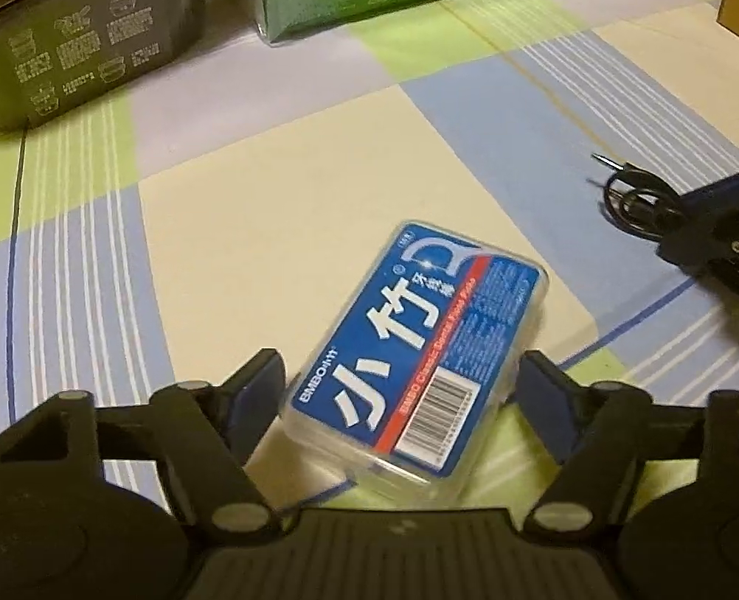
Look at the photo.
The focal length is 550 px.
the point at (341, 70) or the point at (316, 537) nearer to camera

The point at (316, 537)

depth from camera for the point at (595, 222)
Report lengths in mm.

About 220 mm

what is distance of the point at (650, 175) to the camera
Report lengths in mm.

About 213 mm

